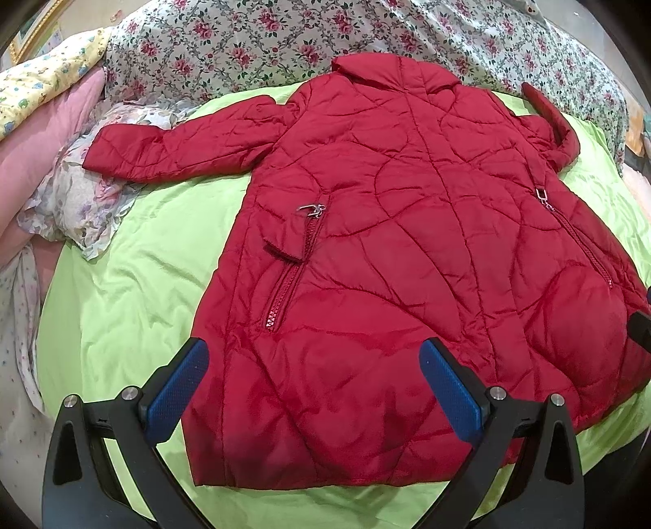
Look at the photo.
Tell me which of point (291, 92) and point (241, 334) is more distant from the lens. point (291, 92)
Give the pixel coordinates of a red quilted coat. (390, 261)
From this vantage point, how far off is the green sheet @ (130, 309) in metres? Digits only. 0.251
